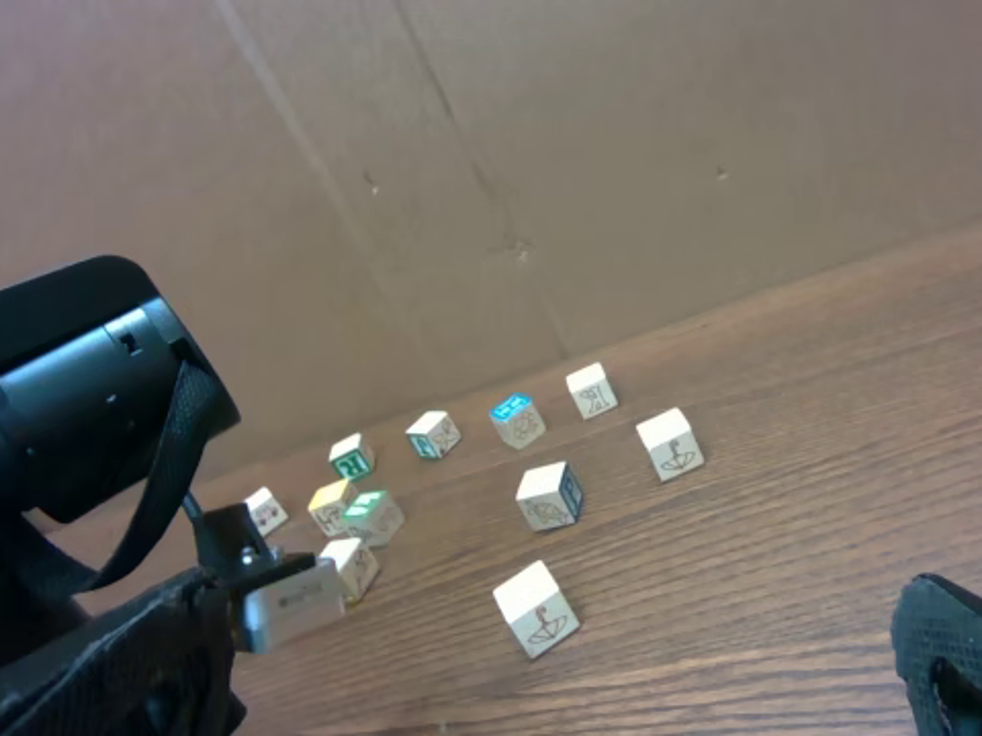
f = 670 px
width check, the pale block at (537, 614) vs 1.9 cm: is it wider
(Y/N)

Y

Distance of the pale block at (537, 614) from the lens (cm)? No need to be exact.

Depth: 33 cm.

